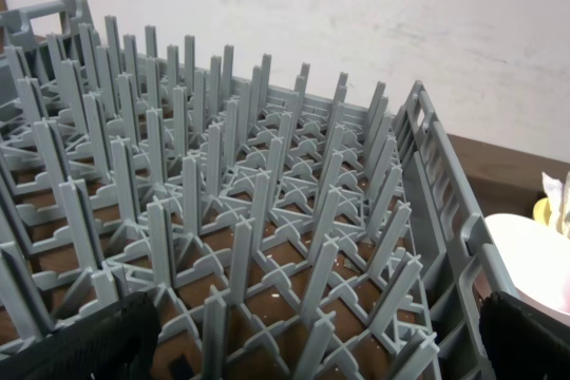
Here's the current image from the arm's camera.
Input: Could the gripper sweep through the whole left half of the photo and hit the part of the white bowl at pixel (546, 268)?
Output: no
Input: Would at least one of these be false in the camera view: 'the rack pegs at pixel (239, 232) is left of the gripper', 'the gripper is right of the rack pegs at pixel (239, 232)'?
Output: no
